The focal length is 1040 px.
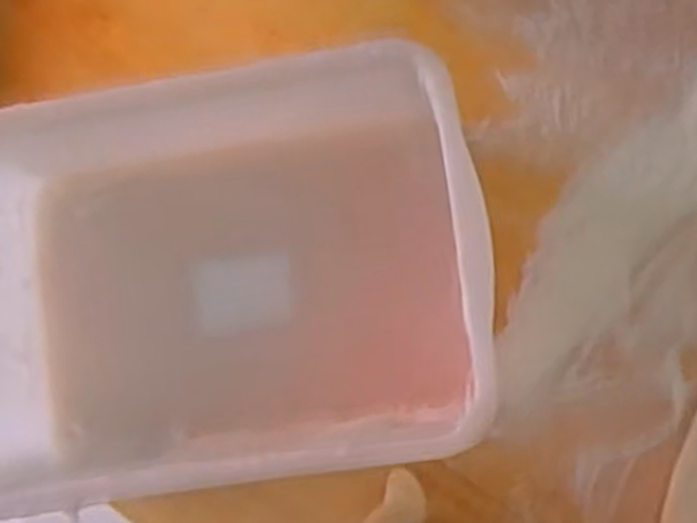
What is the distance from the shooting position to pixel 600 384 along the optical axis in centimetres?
43.7

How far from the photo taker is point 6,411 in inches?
17.97

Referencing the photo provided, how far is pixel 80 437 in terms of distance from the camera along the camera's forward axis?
0.481m

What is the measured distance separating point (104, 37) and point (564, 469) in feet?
0.960

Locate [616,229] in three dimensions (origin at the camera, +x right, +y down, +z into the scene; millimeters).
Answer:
(117, -14, 440)

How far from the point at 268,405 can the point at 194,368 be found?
3.8 cm

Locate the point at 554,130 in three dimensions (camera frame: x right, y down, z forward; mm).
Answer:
(92, -58, 452)

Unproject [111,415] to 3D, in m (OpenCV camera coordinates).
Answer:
(-0.104, 0.069, 0.482)

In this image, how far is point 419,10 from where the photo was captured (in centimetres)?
47.5

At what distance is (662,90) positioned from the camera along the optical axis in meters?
0.441

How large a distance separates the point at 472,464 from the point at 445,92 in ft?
0.536

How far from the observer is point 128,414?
48.1 cm

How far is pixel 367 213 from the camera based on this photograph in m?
0.486

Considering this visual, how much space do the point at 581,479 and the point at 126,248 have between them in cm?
23.2

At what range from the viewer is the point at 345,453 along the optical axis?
0.375 m

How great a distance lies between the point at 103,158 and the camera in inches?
19.52

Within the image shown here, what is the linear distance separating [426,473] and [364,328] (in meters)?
0.076
